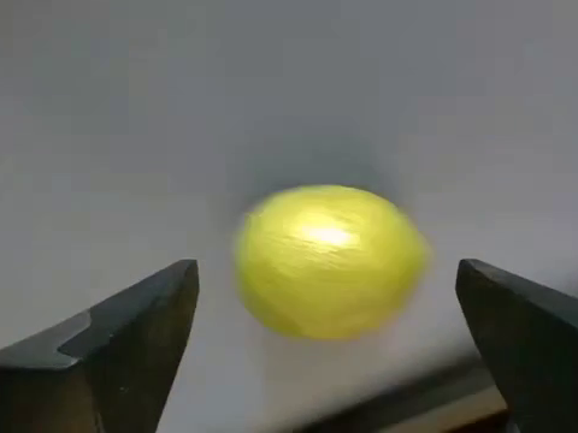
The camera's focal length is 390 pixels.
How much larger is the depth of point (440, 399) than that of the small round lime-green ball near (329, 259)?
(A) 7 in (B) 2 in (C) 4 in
C
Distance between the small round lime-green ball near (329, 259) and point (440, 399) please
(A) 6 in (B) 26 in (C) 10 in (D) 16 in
A
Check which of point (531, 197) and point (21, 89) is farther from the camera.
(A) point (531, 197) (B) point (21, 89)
A
